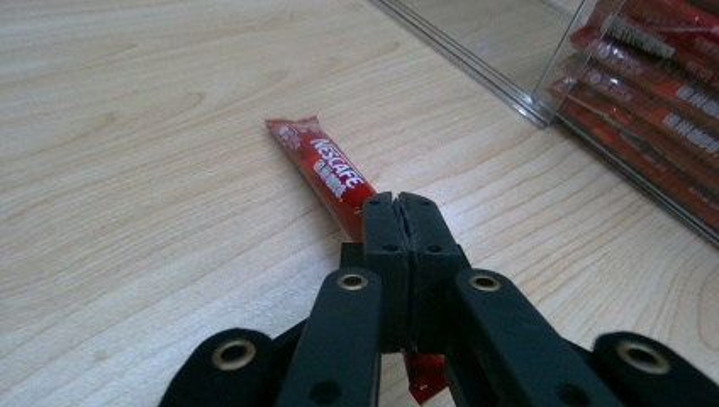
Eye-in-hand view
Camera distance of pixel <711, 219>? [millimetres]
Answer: It's 164 mm away.
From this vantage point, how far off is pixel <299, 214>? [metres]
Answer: About 0.153 m from the camera.
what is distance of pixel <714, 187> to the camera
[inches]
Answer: Depth: 6.2 in.
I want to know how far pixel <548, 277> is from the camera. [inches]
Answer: 5.8 in or so.
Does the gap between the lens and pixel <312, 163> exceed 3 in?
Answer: yes
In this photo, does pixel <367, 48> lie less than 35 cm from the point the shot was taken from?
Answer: yes
